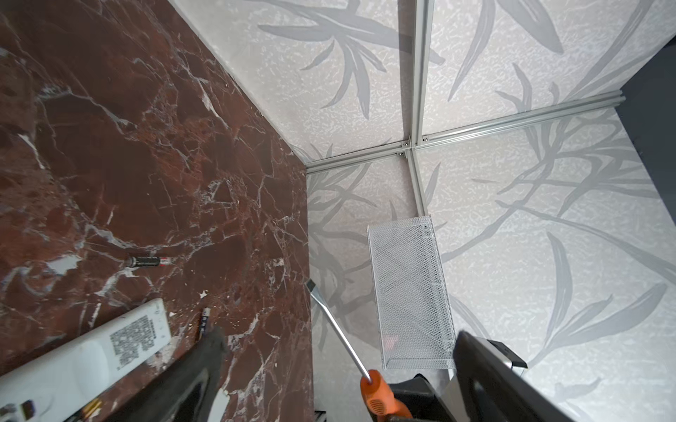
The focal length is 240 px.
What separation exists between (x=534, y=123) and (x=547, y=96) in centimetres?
7.8

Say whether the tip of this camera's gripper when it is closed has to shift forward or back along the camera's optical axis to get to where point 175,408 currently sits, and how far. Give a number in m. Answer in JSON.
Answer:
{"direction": "back", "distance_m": 0.024}

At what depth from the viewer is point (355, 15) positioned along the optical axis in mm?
443

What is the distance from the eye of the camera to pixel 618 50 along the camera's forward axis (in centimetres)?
55.4

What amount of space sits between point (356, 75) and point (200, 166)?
0.400 metres

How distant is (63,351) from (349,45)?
0.579m

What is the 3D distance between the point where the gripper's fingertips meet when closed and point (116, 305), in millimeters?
265

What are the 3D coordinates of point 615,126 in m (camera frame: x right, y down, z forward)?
(0.792, -0.224, 0.673)

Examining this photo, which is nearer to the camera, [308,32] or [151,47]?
[151,47]

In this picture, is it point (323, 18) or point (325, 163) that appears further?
point (325, 163)

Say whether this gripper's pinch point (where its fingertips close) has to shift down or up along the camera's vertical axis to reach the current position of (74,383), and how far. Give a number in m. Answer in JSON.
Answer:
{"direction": "down", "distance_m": 0.077}

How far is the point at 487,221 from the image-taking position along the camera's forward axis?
0.699 m

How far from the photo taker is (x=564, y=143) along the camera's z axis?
2.285 ft

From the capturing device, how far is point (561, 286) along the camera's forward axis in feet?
2.008

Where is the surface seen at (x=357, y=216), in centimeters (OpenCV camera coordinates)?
(7.2, 2.0, 81.4)

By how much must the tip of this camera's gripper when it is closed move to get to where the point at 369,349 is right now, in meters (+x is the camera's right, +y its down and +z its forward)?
(0.097, 0.331, 0.602)

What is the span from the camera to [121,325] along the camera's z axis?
0.735ft

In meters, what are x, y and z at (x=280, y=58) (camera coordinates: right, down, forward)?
(-0.120, -0.303, 0.506)

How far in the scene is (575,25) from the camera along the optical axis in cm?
49.2

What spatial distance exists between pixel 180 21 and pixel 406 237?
0.673 m

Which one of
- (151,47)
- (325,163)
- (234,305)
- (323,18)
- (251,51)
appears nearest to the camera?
(151,47)

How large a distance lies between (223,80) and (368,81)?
32.8 cm

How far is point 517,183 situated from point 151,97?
874 mm

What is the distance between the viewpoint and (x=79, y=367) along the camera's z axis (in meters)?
0.191

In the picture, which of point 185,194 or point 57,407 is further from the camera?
point 185,194

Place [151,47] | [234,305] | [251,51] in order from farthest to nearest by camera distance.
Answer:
[251,51], [234,305], [151,47]

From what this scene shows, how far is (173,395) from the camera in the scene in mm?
69
